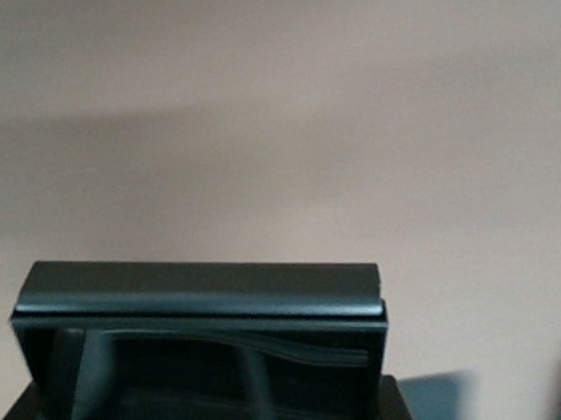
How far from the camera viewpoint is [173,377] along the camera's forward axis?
0.429ft

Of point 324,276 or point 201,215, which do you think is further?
point 201,215

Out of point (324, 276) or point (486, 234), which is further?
point (486, 234)

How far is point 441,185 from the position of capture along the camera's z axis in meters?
0.28

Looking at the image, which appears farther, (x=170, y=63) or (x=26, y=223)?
(x=26, y=223)

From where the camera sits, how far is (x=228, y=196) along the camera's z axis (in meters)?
0.27

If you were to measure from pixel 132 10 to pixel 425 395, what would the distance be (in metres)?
0.26

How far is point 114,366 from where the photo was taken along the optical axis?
0.13m

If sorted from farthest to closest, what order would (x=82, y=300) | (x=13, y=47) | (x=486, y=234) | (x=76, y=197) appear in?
(x=486, y=234), (x=76, y=197), (x=13, y=47), (x=82, y=300)

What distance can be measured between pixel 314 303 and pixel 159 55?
5.54 inches

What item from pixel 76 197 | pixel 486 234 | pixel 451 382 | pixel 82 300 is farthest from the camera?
pixel 451 382

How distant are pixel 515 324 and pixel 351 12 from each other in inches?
7.68

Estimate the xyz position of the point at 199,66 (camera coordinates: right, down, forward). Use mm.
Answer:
(-31, -55, 232)

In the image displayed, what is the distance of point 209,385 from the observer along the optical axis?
132 mm

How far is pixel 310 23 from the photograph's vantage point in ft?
0.74

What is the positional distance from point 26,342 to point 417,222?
19.9 cm

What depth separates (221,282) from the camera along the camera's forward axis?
0.12 m

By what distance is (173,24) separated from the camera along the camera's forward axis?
222 mm

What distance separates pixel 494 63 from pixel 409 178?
0.06 meters

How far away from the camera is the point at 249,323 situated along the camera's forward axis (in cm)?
12.1

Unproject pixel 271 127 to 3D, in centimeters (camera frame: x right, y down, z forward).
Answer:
(-0.4, -3.4, 25.1)

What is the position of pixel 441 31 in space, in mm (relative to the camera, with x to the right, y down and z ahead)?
(61, -68, 234)

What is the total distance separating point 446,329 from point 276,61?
0.17 meters
